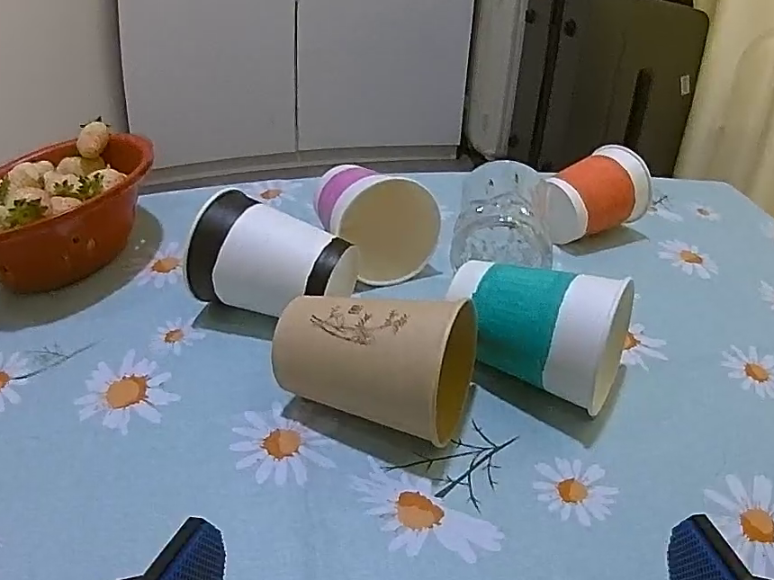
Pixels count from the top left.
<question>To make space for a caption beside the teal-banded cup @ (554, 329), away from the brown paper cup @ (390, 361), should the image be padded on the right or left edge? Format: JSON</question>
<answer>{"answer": "right"}</answer>
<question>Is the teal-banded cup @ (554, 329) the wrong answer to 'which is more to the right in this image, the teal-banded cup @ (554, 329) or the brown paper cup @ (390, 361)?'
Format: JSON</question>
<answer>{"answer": "no"}</answer>
